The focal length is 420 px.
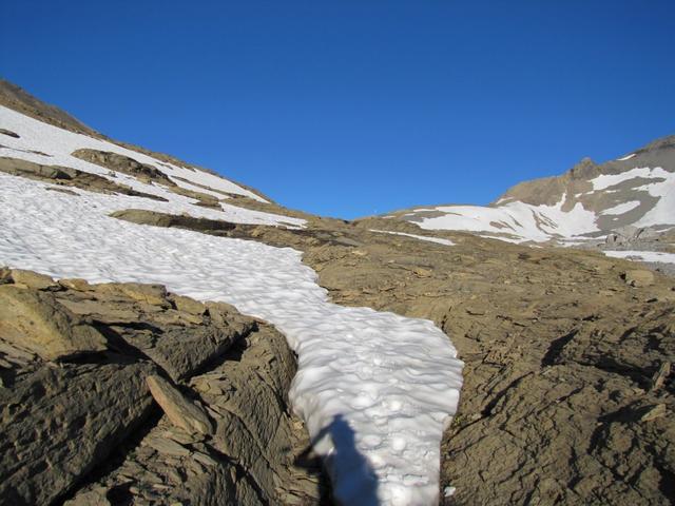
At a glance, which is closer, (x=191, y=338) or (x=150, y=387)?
(x=150, y=387)

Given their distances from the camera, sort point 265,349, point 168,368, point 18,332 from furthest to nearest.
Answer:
point 265,349, point 168,368, point 18,332

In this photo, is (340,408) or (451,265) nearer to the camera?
(340,408)

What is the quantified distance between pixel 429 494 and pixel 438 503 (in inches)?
4.2

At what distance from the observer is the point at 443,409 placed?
5648 millimetres

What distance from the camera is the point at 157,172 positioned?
31750 millimetres

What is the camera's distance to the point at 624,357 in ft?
18.1

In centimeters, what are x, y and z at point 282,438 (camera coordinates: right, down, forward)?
(-70, 232, 523)

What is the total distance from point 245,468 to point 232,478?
339mm

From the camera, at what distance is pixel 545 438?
4.47 metres

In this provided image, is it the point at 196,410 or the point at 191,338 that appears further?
the point at 191,338

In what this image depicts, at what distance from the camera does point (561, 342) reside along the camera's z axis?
21.8 ft

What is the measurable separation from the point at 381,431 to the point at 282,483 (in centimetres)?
132

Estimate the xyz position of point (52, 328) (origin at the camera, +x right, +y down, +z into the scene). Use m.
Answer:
(-2.63, 0.70, 3.84)

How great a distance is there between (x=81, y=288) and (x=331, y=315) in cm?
452

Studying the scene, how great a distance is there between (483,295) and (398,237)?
35.0 ft

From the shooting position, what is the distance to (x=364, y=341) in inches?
296

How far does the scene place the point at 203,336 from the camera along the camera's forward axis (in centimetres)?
570

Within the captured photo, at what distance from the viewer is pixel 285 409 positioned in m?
5.77

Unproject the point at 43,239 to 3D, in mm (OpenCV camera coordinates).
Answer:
(-6953, -312, 9852)

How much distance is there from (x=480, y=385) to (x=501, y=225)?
75.9 m

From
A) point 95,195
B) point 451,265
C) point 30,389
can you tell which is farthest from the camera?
point 95,195

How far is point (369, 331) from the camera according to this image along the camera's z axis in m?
7.97
